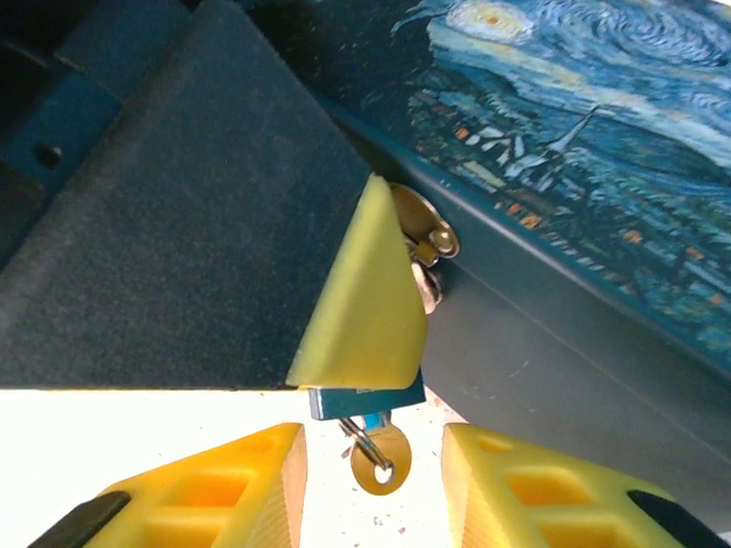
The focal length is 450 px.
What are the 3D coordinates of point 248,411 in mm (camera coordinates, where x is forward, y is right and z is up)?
(187, -50, -56)

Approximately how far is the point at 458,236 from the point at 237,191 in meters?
0.050

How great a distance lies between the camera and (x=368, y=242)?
2.61 inches

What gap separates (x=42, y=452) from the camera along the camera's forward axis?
0.612 ft

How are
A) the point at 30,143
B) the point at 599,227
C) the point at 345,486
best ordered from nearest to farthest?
the point at 30,143 < the point at 599,227 < the point at 345,486

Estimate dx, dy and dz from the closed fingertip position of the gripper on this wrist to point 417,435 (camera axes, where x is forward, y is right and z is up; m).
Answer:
(0.088, 0.019, -0.029)

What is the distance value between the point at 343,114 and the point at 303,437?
70mm

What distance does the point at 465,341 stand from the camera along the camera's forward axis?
119 mm

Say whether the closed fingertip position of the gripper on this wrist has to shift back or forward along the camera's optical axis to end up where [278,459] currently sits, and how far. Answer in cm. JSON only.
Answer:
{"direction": "back", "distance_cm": 2.0}

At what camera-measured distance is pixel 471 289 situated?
10.1 centimetres

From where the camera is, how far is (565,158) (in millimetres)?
93

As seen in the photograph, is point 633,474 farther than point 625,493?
Yes

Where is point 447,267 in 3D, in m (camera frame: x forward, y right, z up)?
(0.102, 0.018, 0.002)

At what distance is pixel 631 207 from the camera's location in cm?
8.5

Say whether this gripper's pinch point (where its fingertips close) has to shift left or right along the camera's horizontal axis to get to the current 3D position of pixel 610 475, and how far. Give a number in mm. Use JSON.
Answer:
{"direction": "right", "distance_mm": 35}

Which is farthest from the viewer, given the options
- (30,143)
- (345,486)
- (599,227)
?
(345,486)

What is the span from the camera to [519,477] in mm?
70

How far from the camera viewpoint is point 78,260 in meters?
0.048

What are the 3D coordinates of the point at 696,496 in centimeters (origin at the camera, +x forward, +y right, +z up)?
(9.3, 6.9, -4.5)

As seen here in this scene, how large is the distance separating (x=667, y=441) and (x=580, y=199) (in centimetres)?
5.1

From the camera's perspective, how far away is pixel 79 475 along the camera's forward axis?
0.601 feet

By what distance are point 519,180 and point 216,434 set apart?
0.519ft

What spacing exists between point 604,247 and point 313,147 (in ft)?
0.178

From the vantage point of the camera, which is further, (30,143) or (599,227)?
(599,227)

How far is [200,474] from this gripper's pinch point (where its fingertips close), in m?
0.036

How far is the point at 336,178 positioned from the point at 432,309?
5.5 centimetres

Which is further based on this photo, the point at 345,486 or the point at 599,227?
the point at 345,486
